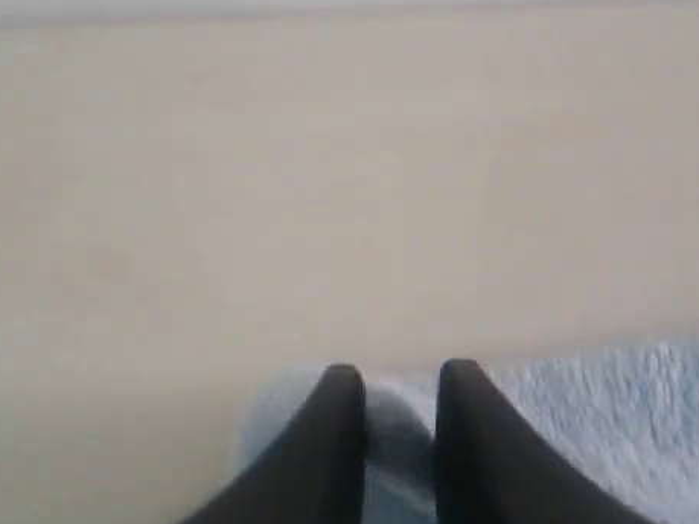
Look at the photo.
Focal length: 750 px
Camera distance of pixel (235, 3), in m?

0.287

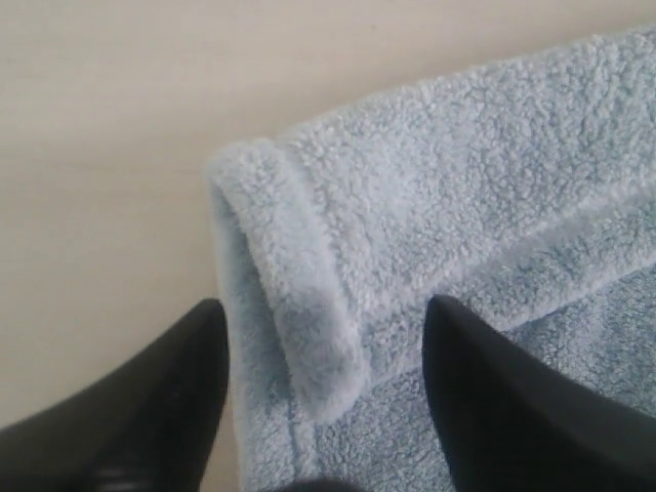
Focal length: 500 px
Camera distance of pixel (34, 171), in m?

0.161

